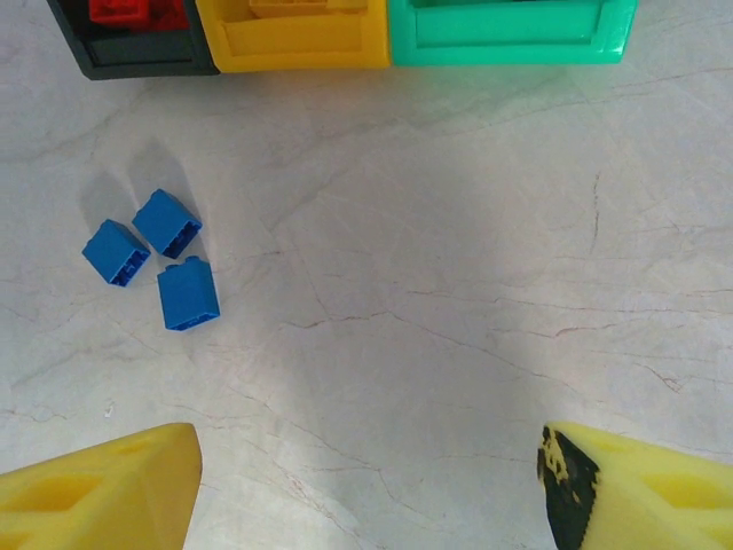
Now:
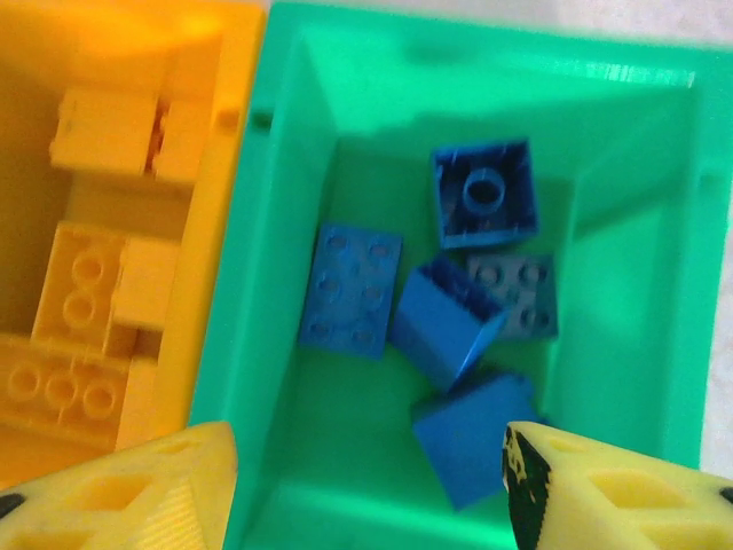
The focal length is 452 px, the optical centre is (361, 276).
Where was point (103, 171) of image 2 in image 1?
out of view
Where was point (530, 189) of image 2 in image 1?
out of view
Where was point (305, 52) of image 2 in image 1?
out of view
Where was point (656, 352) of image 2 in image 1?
out of view
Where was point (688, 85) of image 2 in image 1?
out of view
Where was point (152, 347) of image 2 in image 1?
out of view
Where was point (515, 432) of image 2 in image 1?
on the gripper
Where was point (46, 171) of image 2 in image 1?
out of view
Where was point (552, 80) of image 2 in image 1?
out of view
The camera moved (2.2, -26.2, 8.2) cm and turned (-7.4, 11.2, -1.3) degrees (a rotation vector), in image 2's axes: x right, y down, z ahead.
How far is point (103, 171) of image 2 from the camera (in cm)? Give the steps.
Match in image 1: out of view, so can't triangulate
Depth ≈ 17.3 cm
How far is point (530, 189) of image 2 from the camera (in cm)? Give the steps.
Match in image 1: out of view, so can't triangulate
Depth ≈ 14.2 cm
